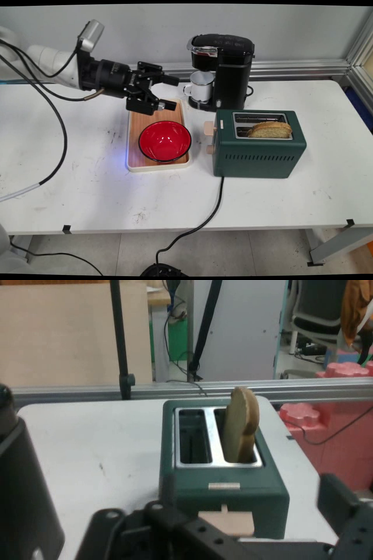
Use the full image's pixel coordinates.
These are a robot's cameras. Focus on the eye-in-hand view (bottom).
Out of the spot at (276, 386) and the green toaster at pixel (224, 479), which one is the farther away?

the spot at (276, 386)

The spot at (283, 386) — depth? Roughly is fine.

roughly 109 cm

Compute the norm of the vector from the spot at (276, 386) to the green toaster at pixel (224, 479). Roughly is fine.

roughly 80 cm

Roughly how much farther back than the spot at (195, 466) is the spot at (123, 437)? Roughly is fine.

roughly 36 cm

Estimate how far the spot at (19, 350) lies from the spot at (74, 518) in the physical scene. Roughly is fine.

roughly 73 cm

